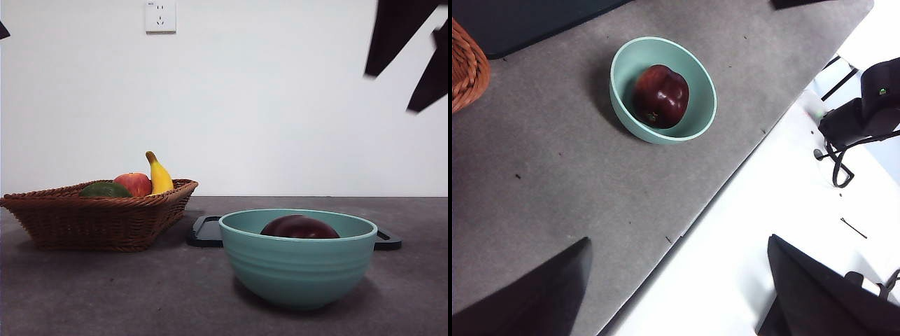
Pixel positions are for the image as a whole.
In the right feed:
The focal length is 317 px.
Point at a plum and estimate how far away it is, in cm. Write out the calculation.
Pixel: (660, 96)
Opposite edges: (635, 81), (684, 113)
Apparent size = sqrt((684 - 635)**2 + (113 - 81)**2) = 59 px
True size ~ 6.3 cm
Depth = focal length * true size / apparent size = 317 * 6.3 / 59 = 33.8 cm
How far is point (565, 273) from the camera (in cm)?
9.8
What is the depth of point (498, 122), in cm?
29.6
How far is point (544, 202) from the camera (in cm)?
29.3
